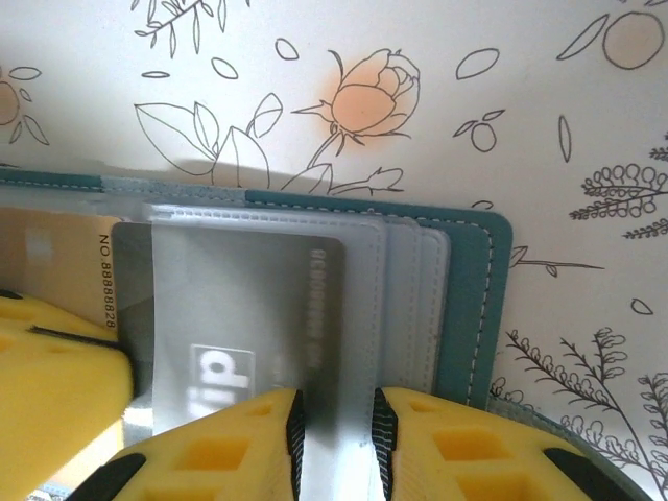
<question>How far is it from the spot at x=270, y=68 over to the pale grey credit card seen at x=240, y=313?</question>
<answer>0.055 m</answer>
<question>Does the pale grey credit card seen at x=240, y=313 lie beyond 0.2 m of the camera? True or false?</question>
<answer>False</answer>
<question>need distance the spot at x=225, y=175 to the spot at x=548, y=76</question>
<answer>0.071 m</answer>
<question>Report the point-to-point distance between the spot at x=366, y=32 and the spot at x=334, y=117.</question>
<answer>0.018 m</answer>
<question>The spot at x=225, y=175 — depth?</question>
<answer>0.098 m</answer>
